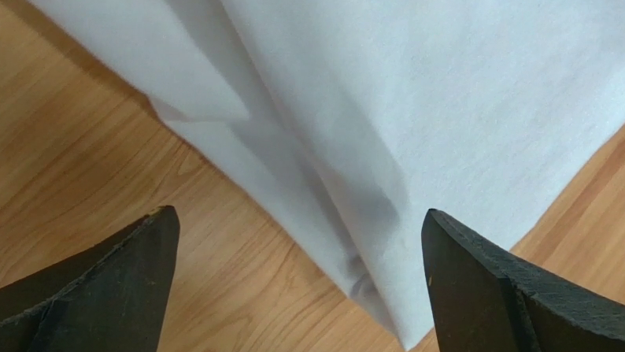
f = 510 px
Lining my fingers up with the white cloth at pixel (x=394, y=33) takes a sideways move of 0.03 m to the right.
The approach-axis offset between the TCP and the white cloth is 0.04 m.
